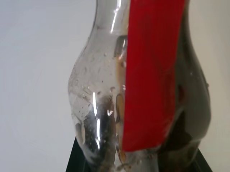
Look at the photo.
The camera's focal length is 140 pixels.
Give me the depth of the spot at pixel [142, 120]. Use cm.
11.7 cm
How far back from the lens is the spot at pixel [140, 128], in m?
0.102 m
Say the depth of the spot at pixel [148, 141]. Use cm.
8.0 cm
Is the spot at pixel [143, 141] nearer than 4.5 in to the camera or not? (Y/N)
Y
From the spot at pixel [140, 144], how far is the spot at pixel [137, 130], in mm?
23 mm
